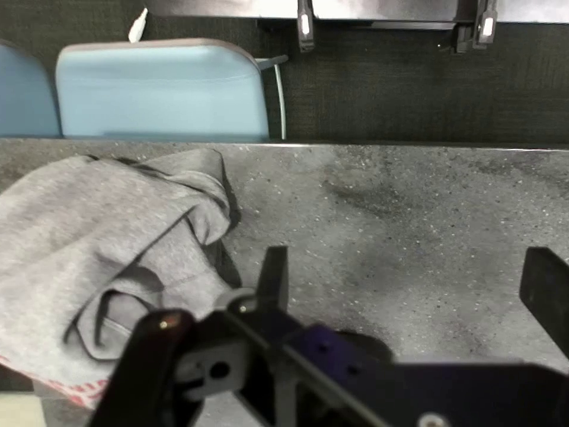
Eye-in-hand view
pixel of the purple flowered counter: Not in frame
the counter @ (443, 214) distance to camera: 52.7 centimeters
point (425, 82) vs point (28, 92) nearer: Point (28, 92)
